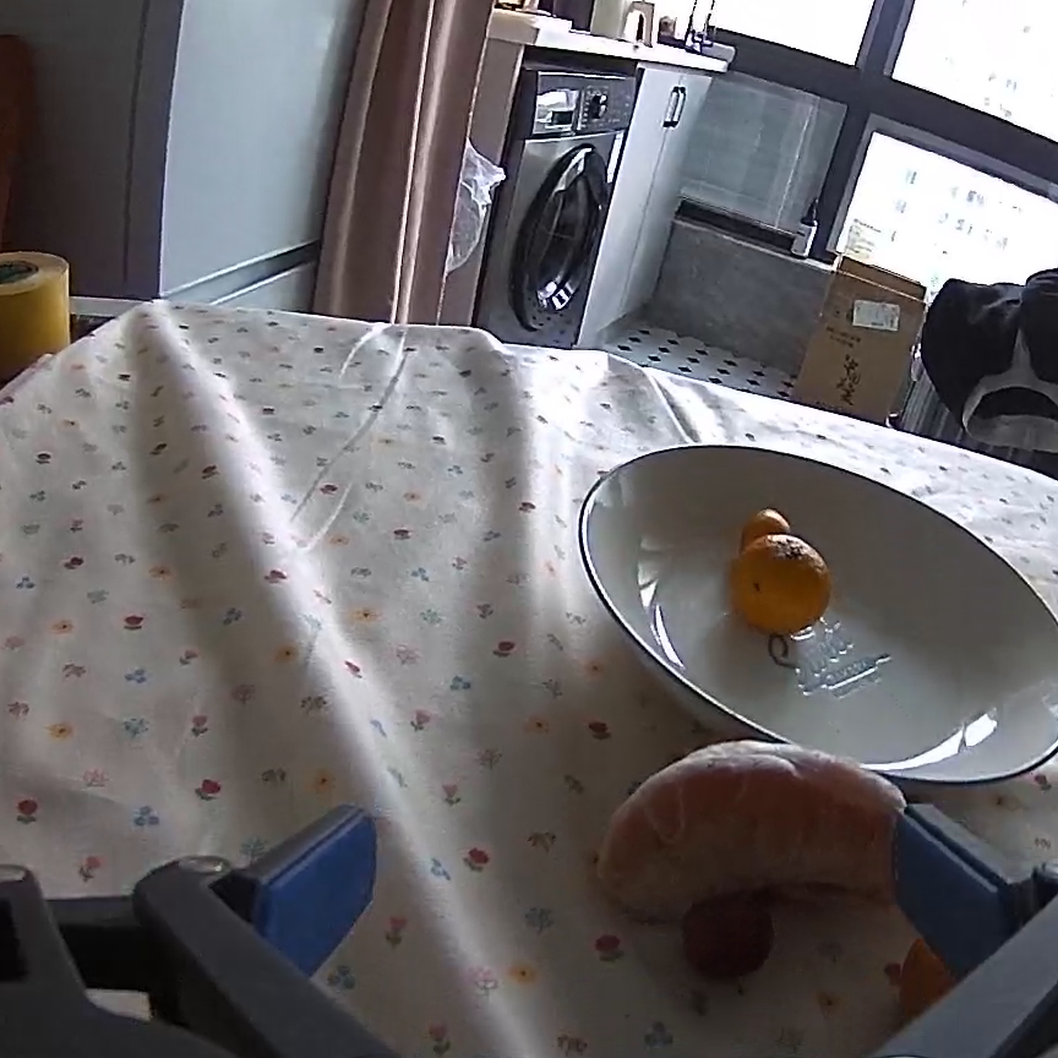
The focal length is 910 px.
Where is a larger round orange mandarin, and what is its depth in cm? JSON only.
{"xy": [781, 582], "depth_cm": 35.7}
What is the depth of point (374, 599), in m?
0.331
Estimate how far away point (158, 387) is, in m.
0.409
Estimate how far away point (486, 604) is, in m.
0.343
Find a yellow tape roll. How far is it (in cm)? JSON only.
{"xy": [6, 305], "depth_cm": 38.0}
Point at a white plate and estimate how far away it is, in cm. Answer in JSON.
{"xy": [938, 670], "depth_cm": 37.6}
